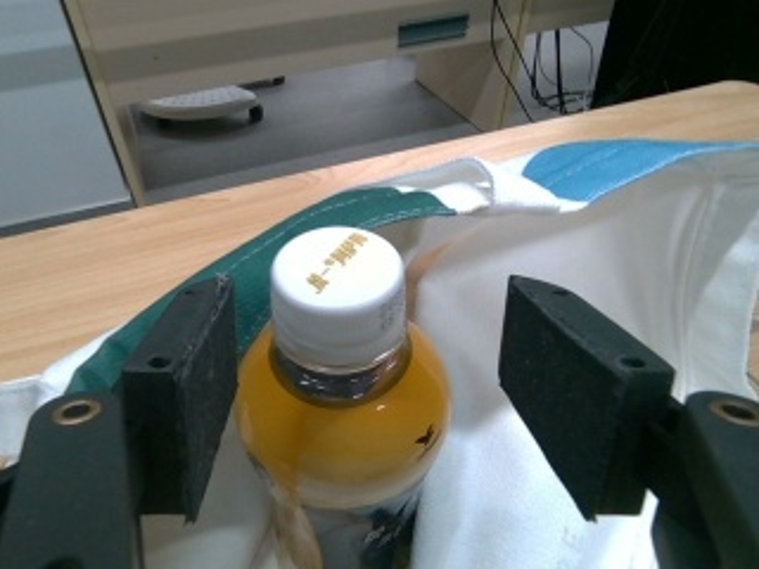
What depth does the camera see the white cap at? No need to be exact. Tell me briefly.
0.11 m.
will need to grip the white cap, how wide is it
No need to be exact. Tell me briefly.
Somewhere near 0.03 m.
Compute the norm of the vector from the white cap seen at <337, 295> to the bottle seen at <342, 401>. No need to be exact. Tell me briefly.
Looks like 0.03 m.
